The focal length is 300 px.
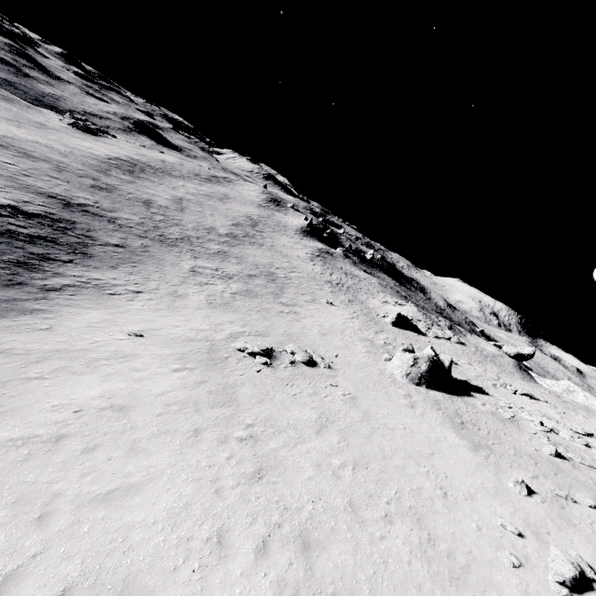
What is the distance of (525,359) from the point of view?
47.0m

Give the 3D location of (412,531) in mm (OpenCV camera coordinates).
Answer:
(3529, 7217, 9219)

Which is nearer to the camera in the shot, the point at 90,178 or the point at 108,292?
the point at 108,292

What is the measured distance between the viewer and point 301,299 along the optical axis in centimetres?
4278

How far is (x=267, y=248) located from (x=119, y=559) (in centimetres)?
5830

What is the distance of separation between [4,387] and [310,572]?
1208 cm

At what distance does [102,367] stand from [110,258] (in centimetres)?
1821

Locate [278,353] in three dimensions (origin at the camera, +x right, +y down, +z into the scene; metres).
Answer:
(-1.37, 3.99, 21.44)

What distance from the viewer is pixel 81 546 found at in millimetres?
6785

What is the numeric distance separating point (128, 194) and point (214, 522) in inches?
2272

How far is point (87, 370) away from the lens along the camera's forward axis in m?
13.4

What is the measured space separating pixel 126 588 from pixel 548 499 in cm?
1510

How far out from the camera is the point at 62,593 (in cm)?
592

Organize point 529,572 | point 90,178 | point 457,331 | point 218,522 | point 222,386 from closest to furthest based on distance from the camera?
point 218,522
point 529,572
point 222,386
point 90,178
point 457,331

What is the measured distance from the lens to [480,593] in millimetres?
7773

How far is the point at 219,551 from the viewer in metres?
7.32

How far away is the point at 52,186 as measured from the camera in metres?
36.5

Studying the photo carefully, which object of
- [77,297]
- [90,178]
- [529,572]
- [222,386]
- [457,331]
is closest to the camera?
[529,572]

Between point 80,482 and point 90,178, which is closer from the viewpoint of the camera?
point 80,482

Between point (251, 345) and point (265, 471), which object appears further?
point (251, 345)

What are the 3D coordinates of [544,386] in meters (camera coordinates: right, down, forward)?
(33.50, 12.10, 40.53)

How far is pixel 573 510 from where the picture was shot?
11.7 m

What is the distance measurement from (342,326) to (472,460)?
22520 millimetres
